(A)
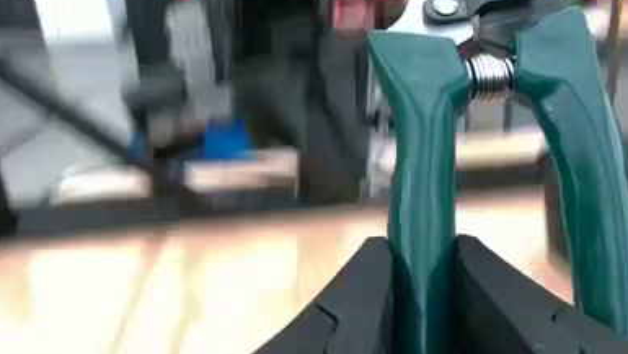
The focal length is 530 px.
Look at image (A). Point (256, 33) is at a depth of 28 cm.
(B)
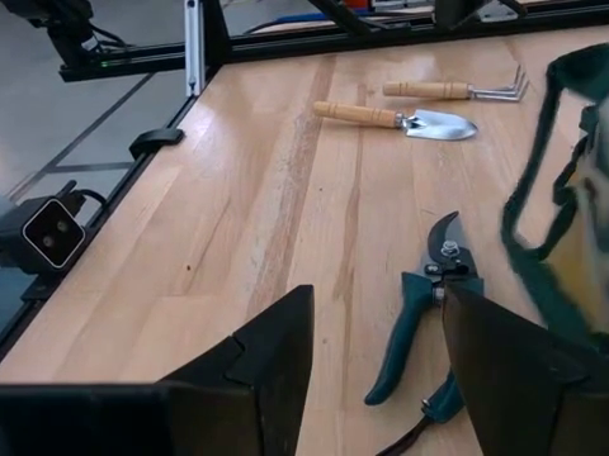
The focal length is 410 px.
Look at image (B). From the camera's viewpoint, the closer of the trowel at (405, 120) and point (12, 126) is the trowel at (405, 120).
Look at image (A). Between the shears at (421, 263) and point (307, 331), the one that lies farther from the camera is the shears at (421, 263).
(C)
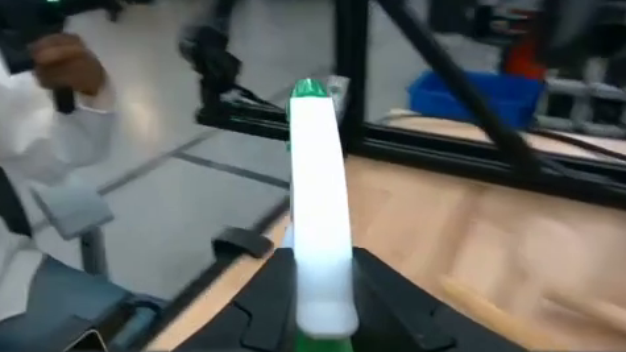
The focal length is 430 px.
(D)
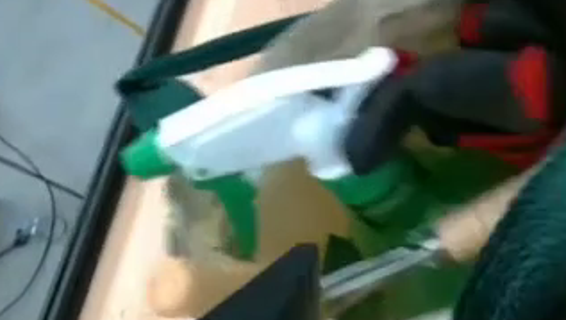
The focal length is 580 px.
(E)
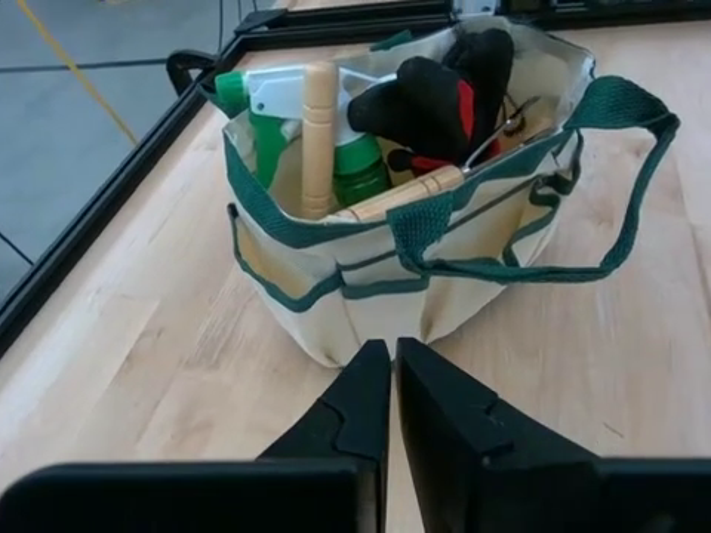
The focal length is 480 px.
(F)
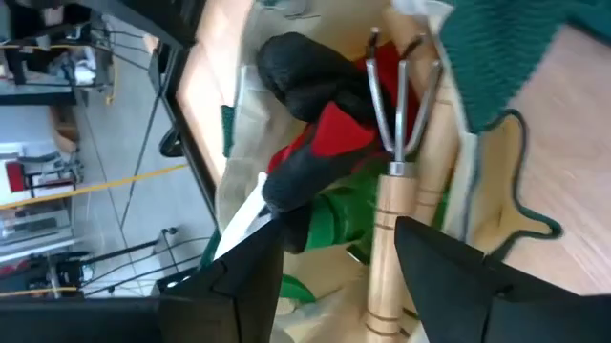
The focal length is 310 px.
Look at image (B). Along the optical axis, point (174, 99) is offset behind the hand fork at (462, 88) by 21 cm.
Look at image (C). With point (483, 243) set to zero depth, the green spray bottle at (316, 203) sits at -31 cm.
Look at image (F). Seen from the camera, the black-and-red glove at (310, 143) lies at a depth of 13 cm.
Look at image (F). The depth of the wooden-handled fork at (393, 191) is 13 cm.
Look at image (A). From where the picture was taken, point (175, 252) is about 56 cm away.
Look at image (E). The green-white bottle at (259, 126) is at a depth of 25 cm.
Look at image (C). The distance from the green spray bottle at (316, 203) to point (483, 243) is 35 cm.
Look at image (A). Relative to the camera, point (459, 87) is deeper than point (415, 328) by 2 cm.
